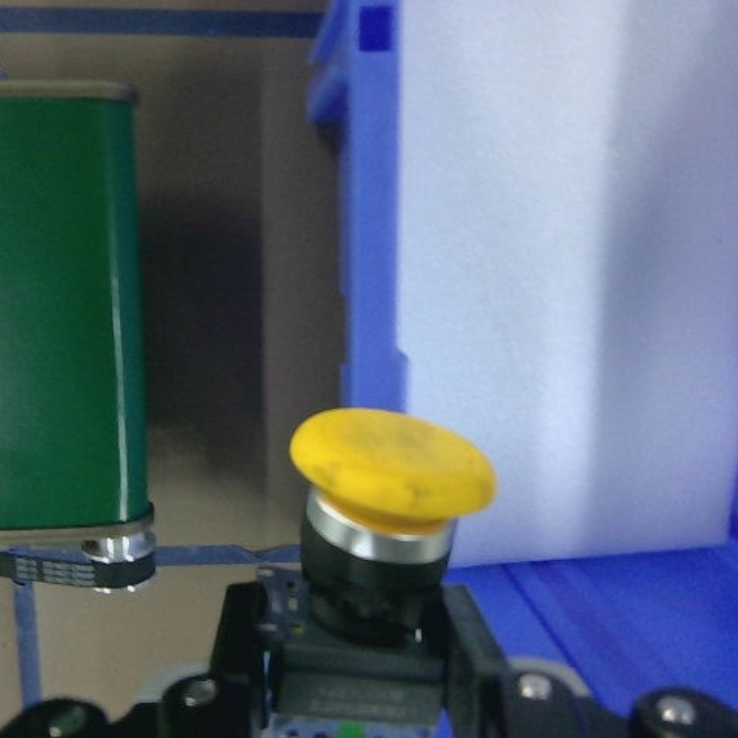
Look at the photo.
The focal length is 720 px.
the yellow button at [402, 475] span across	4.2 cm
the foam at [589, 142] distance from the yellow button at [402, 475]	20.6 cm
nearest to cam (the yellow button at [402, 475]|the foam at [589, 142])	the yellow button
